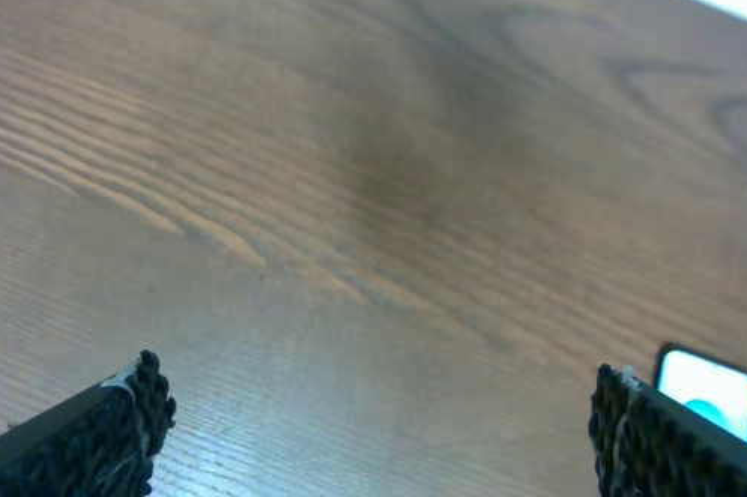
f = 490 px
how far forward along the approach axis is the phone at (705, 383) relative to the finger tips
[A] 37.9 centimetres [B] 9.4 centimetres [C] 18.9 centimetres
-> C
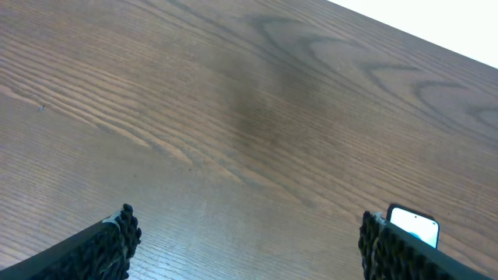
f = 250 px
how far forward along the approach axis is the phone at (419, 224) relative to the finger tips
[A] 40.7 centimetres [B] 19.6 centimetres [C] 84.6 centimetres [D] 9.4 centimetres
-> B
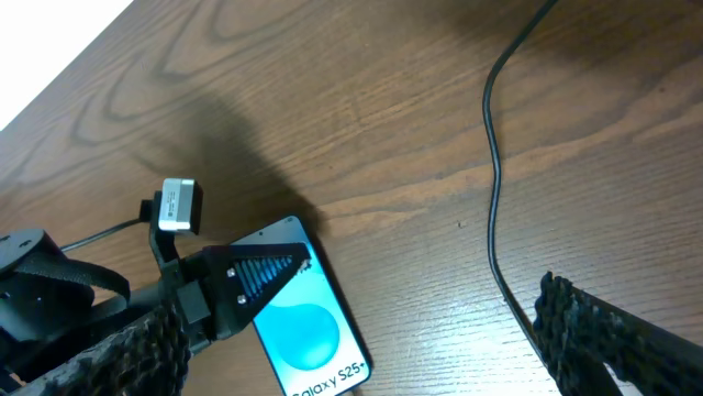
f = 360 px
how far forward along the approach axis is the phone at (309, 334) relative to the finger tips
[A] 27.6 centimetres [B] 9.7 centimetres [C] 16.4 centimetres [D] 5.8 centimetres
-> C
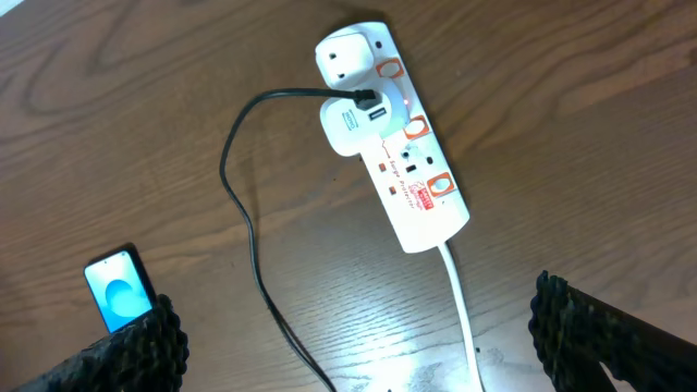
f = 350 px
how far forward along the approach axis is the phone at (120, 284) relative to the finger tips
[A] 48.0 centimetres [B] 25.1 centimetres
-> B
